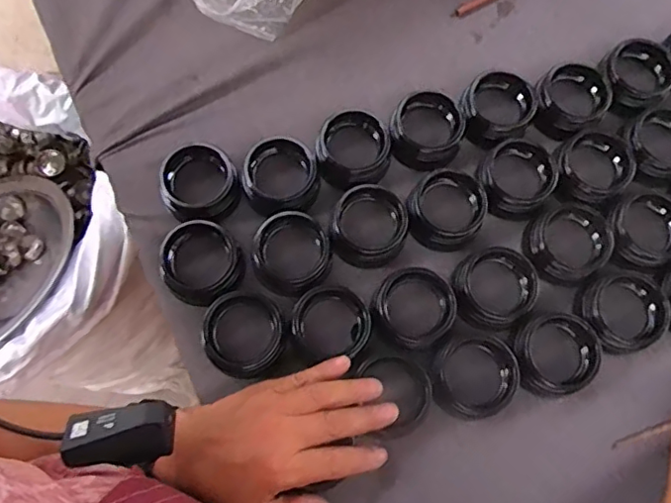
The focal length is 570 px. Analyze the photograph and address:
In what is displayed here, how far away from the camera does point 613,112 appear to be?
0.53 m

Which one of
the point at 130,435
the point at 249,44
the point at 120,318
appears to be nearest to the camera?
the point at 130,435

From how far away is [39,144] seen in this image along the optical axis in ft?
2.98

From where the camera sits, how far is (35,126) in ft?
2.71

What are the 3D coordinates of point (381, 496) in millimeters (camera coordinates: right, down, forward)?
(35, 185, 429)

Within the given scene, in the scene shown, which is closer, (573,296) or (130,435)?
(130,435)

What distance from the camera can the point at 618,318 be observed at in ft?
1.60

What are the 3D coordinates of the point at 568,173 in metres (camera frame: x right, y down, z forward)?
(0.208, -0.069, 0.505)

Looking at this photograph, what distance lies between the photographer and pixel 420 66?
544 millimetres

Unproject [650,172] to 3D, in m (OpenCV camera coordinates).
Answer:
(0.288, -0.072, 0.519)

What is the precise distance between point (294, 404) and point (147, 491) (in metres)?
0.11

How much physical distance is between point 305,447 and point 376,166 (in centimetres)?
24.1

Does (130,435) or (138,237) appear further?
(138,237)

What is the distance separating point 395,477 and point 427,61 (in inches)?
14.74

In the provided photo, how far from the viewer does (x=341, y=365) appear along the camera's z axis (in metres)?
0.42

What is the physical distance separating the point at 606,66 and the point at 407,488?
0.42 meters

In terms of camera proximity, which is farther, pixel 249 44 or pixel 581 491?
pixel 249 44

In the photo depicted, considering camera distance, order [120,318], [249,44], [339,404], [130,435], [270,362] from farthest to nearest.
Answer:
[120,318] > [249,44] > [270,362] > [339,404] > [130,435]

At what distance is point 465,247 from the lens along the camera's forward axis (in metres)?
0.50

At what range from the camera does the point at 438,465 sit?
440 mm

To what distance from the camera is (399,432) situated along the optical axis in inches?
17.52

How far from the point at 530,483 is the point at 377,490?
4.71 inches

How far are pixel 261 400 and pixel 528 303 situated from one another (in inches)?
8.81
